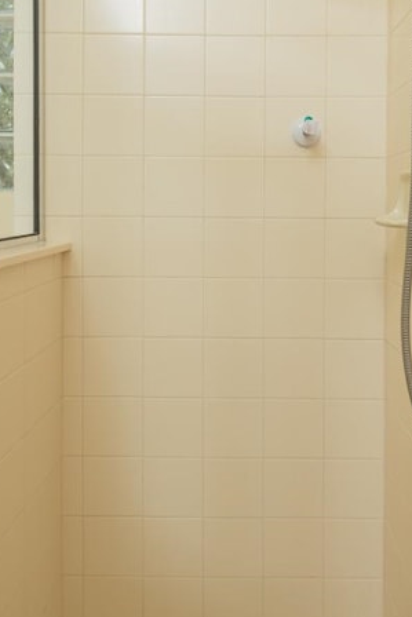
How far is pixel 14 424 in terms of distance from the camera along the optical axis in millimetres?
1024

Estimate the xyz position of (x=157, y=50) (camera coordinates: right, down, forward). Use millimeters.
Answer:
(-113, -606, 1093)

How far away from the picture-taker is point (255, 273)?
1.20m

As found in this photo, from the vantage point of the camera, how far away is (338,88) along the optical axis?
3.57 feet

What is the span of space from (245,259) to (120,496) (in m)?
0.63

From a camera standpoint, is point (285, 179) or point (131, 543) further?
point (131, 543)

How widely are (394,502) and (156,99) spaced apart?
105 cm

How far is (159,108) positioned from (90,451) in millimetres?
825

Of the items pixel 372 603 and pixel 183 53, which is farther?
pixel 372 603

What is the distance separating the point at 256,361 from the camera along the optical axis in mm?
1240

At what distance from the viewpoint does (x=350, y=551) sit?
132cm

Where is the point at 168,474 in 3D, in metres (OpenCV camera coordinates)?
(-0.08, 0.37, 1.31)

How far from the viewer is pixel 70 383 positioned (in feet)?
4.22

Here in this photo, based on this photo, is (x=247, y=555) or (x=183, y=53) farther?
(x=247, y=555)

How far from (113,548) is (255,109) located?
1.09 meters

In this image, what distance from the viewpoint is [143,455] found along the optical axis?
1305 mm

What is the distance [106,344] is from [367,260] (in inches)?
25.5

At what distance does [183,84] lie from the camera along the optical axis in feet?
3.63

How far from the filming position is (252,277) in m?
1.20

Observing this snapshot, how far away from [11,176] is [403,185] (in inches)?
34.1

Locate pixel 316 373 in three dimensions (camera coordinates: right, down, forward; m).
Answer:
(0.27, 0.14, 1.24)
